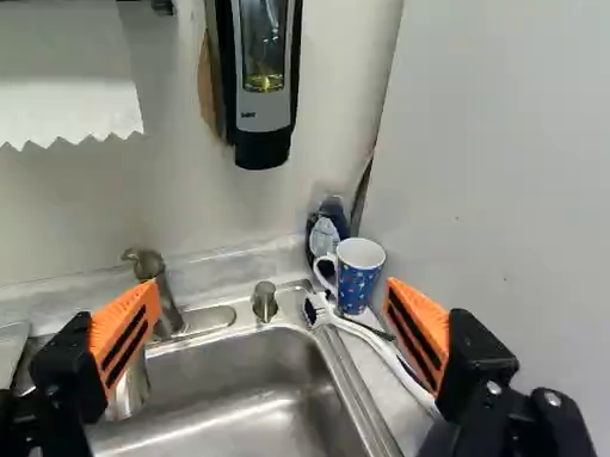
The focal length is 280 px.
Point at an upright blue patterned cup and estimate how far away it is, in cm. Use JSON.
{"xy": [358, 275], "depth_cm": 50.7}
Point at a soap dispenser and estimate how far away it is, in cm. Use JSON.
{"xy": [263, 29], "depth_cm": 33.6}
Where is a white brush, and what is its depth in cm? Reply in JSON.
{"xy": [379, 349], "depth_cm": 49.9}
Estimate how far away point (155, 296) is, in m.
0.182
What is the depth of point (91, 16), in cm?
22.6
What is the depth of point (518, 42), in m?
0.272
